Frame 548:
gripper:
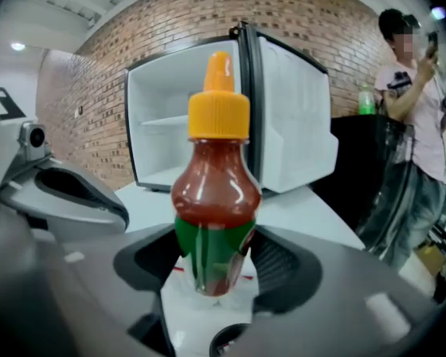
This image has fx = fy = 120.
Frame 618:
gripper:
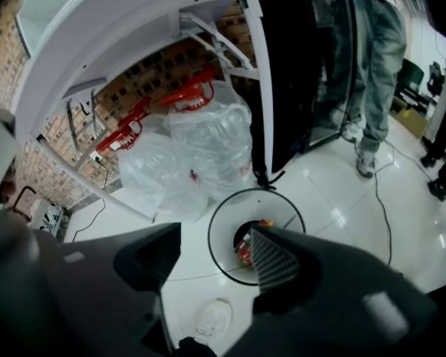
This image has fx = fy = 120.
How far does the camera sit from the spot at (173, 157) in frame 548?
0.570 metres
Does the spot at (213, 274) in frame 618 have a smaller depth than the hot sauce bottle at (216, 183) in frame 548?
no
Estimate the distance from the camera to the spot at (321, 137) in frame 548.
0.363 metres
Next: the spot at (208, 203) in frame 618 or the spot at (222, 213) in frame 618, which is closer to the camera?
the spot at (222, 213) in frame 618
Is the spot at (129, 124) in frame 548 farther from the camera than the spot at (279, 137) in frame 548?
yes
